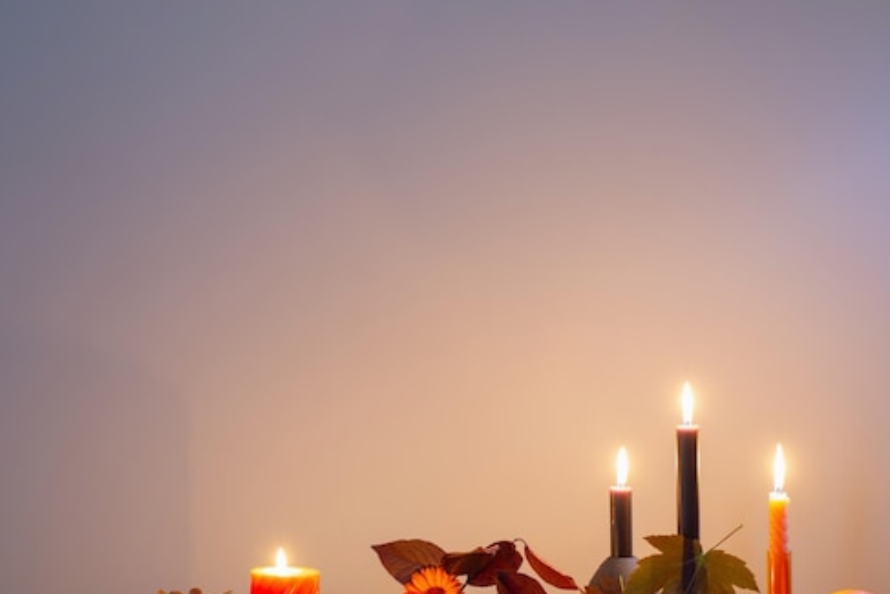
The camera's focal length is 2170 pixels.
**Quick check: width of the black taper candle seen at 688,481?**
2 cm

**Depth to the black taper candle seen at 688,481, please.**
224 cm

